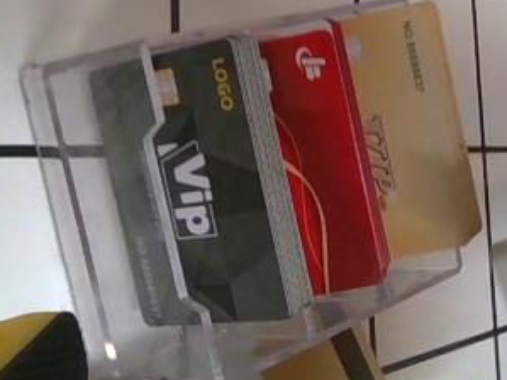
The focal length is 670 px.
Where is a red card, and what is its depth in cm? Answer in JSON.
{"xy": [312, 95], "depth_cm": 21.7}
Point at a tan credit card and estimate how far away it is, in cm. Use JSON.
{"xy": [402, 80], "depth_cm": 23.0}
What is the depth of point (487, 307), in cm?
36.4
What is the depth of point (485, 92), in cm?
38.6
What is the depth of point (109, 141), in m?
0.225
